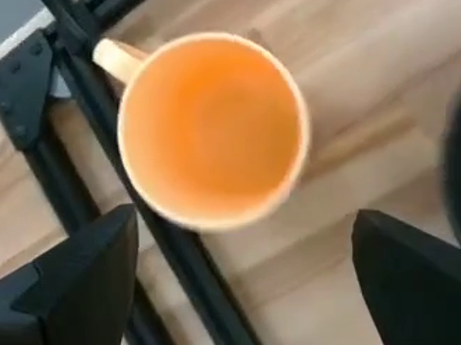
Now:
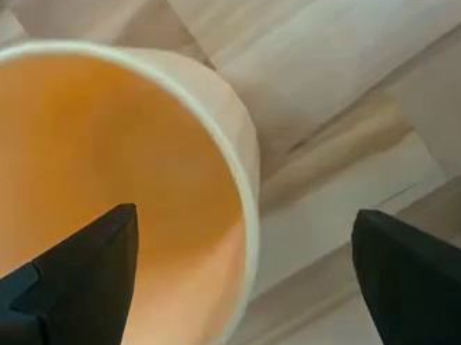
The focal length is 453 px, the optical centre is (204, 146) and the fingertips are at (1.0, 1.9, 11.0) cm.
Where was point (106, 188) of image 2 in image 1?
[202, 143]
